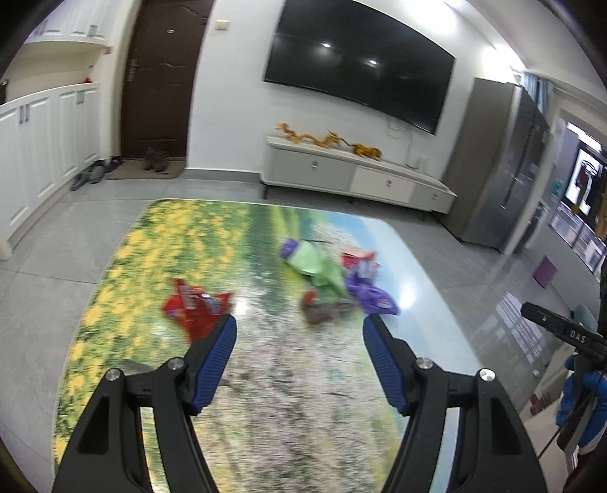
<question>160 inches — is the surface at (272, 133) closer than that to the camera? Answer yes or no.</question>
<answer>Yes</answer>
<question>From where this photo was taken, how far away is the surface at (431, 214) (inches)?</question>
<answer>Approximately 87.7 inches</answer>
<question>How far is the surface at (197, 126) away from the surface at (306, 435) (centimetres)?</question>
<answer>Approximately 185.5 centimetres</answer>
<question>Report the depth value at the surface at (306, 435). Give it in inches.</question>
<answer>Approximately 6.9 inches</answer>
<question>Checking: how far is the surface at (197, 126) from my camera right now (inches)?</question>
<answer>Approximately 55.9 inches</answer>
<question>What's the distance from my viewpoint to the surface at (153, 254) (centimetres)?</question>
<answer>Approximately 31.8 centimetres</answer>
